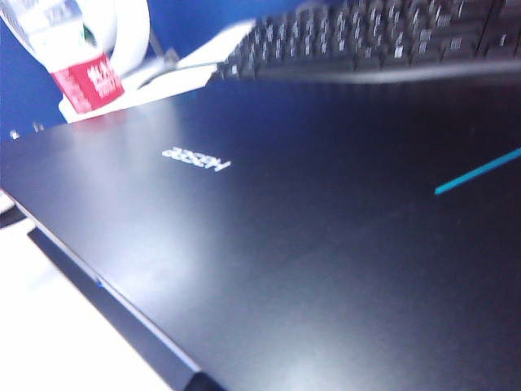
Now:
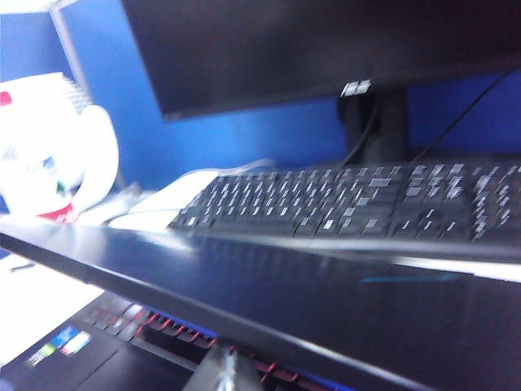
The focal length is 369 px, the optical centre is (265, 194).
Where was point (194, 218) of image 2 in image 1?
[235, 67]
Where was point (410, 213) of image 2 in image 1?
[508, 27]
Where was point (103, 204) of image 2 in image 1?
[142, 69]
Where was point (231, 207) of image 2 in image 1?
[277, 49]
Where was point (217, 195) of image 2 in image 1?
[260, 39]
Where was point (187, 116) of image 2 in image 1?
out of view
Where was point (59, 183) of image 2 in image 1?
[86, 27]
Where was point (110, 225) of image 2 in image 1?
[148, 86]
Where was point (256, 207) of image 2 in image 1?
[307, 45]
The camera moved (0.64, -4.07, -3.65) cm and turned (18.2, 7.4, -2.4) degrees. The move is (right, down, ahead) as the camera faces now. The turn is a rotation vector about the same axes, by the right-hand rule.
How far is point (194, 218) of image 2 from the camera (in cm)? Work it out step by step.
Match in image 1: (235, 67)
Lens distortion: small
Corrected for the turn = (235, 67) rotated by (-18.2, -7.4, 2.4) degrees = (192, 186)
Disparity in y = 186 − 218 = -32 px
Pixels from centre = 186 − 194 = -8 px
Depth = (focal length × move down − pixels from centre × move ahead) / disparity = (369 × (-4.07) − (-8) × (-3.65)) / (-32) = (-1501.83 − 29.2) / (-32) = -1531.03 / (-32) = 47.8 cm
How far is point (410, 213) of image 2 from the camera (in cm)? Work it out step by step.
Match in image 1: (508, 27)
Lens distortion: small
Corrected for the turn = (508, 27) rotated by (-18.2, -7.4, 2.4) degrees = (433, 168)
Disparity in y = 168 − 213 = -45 px
Pixels from centre = 168 − 194 = -26 px
Depth = (focal length × move down − pixels from centre × move ahead) / disparity = (369 × (-4.07) − (-26) × (-3.65)) / (-45) = (-1501.83 − 94.9) / (-45) = -1596.73 / (-45) = 35.5 cm
